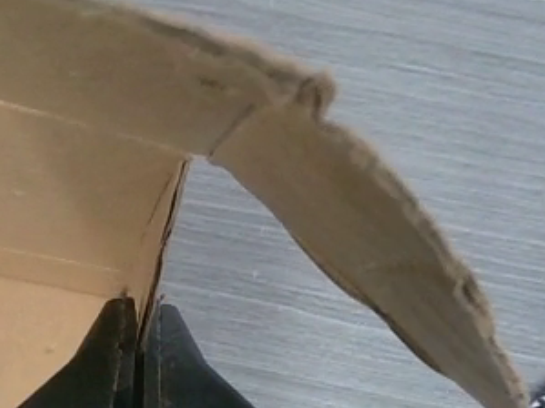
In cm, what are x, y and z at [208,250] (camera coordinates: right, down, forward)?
(-3.2, 2.3, 35.8)

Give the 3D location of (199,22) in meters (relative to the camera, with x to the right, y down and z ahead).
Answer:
(-0.040, -0.098, 0.388)

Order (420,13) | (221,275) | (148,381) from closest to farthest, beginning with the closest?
1. (148,381)
2. (221,275)
3. (420,13)

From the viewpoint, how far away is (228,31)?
0.389 meters

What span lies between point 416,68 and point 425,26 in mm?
26

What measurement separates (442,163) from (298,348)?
12.4 cm

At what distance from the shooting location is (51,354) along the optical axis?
0.316 m

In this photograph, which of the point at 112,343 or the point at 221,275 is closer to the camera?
the point at 112,343

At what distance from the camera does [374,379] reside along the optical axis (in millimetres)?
358

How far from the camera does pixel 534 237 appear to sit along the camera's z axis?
1.286ft

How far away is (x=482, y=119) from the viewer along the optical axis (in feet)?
1.323

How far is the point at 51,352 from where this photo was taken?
316 mm

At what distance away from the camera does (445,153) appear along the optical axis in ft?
1.294

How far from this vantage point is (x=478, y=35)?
0.416 meters

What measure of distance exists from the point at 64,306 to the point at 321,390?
0.426 feet

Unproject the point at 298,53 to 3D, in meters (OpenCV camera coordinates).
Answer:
(0.012, -0.080, 0.393)

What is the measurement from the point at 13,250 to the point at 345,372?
173 mm

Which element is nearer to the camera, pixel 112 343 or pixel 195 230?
pixel 112 343

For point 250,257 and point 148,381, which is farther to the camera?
point 250,257

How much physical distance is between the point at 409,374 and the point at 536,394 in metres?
0.064

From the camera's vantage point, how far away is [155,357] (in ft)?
0.347

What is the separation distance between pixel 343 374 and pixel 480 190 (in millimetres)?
121

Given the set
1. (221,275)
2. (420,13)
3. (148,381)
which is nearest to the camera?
(148,381)
